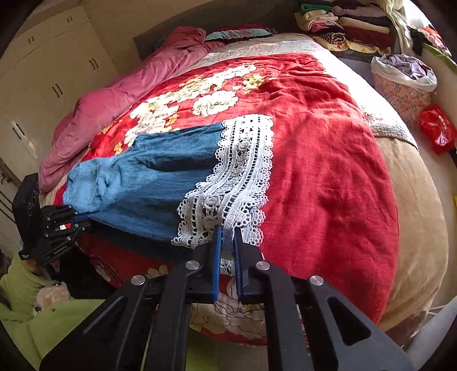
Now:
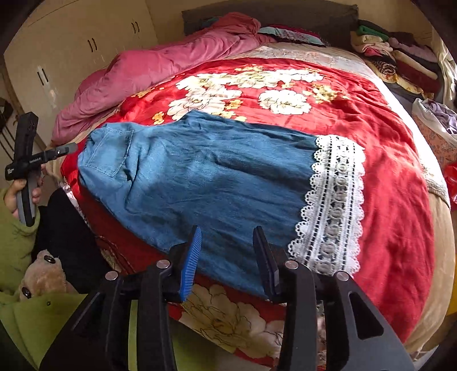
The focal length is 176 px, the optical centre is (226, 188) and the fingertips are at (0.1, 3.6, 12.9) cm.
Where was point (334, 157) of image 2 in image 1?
[237, 130]
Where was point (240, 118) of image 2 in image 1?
[174, 129]
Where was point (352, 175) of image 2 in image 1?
[258, 138]
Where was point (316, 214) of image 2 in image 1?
[220, 177]
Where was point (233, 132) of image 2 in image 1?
[165, 143]
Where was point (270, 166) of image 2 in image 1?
[185, 157]
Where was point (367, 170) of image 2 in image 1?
[287, 137]
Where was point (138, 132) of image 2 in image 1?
[102, 164]
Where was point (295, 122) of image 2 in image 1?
[220, 118]
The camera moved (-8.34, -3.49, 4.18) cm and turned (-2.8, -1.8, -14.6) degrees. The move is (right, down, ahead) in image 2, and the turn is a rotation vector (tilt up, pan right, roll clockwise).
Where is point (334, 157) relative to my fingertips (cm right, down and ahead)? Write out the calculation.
In image 1: (237, 130)
Lens distortion: too large to triangulate
Estimated depth ≈ 17.4 cm
Right of the camera ≈ 12.4 cm
Down from the camera ≈ -3.6 cm
From the fingertips = (right, down, depth) − fingertips = (12.4, -3.6, 17.4) − (0.1, 3.6, 12.9) = (12.3, -7.2, 4.5) cm
Between the fingers? no
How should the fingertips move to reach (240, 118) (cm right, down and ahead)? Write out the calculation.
In image 1: (174, 129)
Lens distortion: too large to triangulate
Estimated depth ≈ 29.2 cm
Right of the camera ≈ 2.4 cm
Down from the camera ≈ -12.4 cm
From the fingertips = (right, down, depth) − fingertips = (2.4, -12.4, 29.2) − (0.1, 3.6, 12.9) = (2.3, -16.0, 16.3) cm
Between the fingers? no
